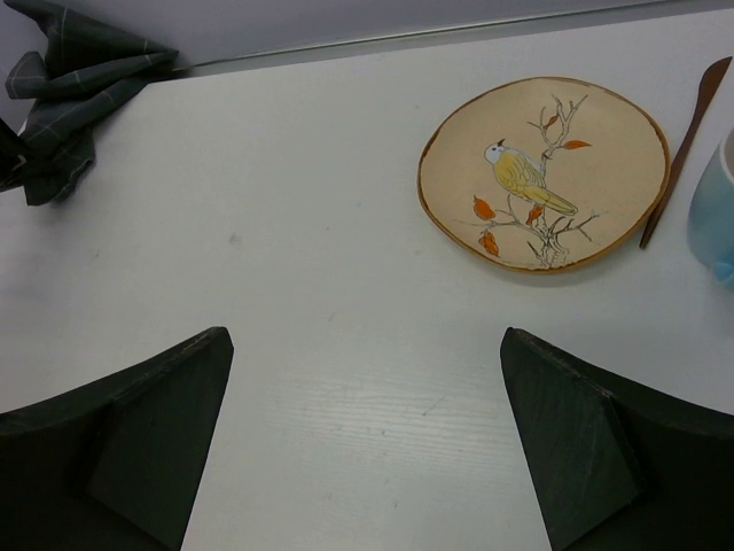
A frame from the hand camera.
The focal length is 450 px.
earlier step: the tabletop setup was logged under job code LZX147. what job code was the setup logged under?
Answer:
it was logged under LZX147.
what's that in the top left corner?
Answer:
it's a crumpled dark cloth with a thin grid pattern.
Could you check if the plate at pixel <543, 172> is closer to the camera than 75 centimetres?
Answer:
Yes
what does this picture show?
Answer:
it shows a gripper over a white table with a bird-patterned plate, a wooden utensil, a light blue cup and a dark checked cloth.
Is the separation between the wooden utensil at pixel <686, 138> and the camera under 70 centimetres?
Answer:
Yes
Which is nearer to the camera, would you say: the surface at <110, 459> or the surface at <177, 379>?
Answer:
The surface at <110, 459>
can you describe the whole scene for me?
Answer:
a white tabletop is seen from above, with two dark gripper fingers coming in from the bottom corners. on the right there's a cream plate with a yellow bird and branches on it, a thin brown wooden utensil beside it and part of a light blue cup at the edge. a crumpled dark checked cloth sits in the top left corner.
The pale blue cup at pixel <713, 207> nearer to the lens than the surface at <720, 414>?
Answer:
No
